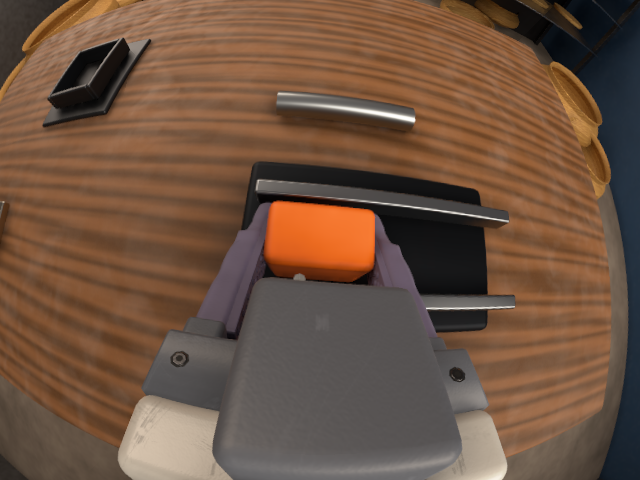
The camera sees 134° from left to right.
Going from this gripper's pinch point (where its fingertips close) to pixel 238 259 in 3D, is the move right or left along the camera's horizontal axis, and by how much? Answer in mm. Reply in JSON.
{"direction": "left", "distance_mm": 32}

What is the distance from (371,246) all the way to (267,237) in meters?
0.046

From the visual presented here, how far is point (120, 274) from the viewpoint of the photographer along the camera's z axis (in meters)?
0.196

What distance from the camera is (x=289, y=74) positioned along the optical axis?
263 millimetres

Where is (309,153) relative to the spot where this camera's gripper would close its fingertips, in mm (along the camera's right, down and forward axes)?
(-9, -65, 69)

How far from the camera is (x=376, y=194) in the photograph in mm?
162

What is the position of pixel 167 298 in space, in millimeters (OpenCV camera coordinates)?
(-125, 48, 196)

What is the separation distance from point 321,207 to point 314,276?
0.137 ft

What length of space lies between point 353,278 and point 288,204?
0.175 feet

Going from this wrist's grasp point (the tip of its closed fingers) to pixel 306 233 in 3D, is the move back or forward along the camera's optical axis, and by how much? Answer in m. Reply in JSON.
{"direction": "back", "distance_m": 0.049}

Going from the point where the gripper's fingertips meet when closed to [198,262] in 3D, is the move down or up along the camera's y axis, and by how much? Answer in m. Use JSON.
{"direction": "down", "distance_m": 0.031}

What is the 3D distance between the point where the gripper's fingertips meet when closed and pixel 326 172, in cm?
3.8

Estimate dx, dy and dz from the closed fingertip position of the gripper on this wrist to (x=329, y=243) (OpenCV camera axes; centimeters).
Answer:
(0.5, 1.4, -4.9)

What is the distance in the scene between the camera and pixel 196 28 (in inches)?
11.19

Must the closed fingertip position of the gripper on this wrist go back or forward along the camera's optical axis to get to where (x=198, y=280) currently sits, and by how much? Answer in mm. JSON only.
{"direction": "forward", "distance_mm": 34}

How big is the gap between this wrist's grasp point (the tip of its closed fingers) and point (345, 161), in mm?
94

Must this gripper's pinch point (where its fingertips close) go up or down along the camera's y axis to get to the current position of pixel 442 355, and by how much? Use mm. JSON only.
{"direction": "down", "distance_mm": 43}

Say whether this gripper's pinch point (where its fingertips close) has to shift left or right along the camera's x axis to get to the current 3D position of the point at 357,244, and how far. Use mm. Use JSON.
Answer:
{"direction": "right", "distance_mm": 17}

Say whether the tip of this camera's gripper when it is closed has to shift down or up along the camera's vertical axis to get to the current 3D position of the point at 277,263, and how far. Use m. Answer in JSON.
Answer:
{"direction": "down", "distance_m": 0.023}

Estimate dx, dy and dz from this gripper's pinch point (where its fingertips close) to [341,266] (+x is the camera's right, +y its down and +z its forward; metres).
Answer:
(0.010, 0.024, -0.050)
